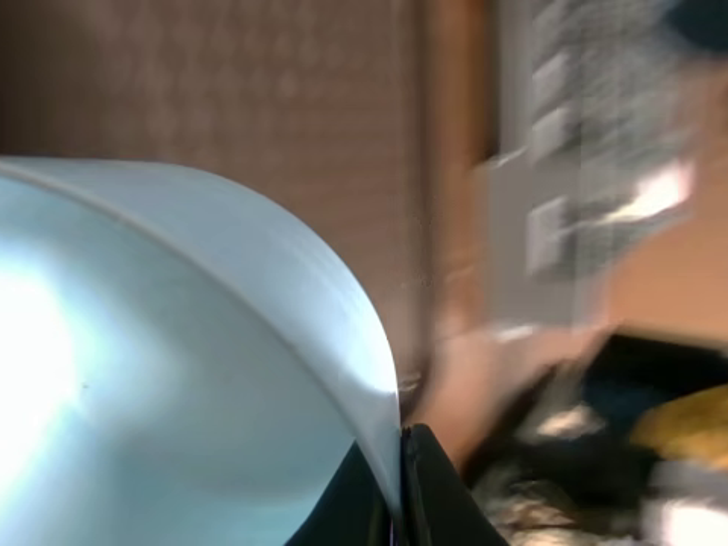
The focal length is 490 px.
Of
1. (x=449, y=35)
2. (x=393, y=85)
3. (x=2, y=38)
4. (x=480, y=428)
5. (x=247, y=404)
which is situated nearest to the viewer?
(x=247, y=404)

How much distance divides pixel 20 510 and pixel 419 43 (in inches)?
13.09

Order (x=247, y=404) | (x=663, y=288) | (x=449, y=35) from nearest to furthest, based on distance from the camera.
(x=247, y=404) → (x=449, y=35) → (x=663, y=288)

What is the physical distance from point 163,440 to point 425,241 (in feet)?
0.856

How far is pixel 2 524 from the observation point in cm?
12.8

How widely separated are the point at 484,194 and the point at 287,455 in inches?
13.32

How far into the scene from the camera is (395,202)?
0.341 meters

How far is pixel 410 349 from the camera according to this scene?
37.6 centimetres

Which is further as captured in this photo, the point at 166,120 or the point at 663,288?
the point at 663,288

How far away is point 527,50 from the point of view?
14.77 inches

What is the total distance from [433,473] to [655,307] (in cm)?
98.0

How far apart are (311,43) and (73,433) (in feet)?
0.711

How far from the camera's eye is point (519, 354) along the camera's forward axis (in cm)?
55.8

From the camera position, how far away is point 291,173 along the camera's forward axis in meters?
0.266

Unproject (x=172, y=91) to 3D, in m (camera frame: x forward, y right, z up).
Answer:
(0.211, -0.080, 0.076)

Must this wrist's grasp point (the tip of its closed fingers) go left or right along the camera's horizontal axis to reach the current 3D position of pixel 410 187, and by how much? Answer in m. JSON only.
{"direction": "right", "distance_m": 0.029}

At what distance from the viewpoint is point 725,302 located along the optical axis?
820 mm

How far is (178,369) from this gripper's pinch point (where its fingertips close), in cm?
7.4

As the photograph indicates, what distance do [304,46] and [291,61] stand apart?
13 millimetres

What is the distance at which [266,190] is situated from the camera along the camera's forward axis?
0.255 meters

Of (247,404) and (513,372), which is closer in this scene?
(247,404)

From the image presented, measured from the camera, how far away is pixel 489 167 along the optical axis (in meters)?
0.421

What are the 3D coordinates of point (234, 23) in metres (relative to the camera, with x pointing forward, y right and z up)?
(0.230, -0.060, 0.115)

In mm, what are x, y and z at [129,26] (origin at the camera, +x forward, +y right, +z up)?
(195, -91, 96)

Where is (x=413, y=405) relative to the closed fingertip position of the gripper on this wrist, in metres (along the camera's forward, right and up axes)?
(0.278, 0.033, -0.067)

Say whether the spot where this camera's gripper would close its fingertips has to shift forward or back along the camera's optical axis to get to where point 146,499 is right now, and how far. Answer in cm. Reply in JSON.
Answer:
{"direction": "forward", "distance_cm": 4.9}

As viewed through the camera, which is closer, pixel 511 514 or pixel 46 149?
pixel 46 149
